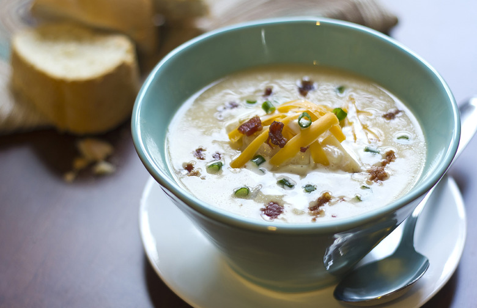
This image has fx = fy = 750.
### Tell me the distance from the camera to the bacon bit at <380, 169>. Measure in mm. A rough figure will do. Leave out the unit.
333

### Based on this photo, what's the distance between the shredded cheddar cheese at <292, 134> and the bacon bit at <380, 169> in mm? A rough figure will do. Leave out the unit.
42

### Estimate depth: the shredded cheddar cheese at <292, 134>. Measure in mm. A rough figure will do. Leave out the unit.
330

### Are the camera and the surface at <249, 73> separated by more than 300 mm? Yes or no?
yes

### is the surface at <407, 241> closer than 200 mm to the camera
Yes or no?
no

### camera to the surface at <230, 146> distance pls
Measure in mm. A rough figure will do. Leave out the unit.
350

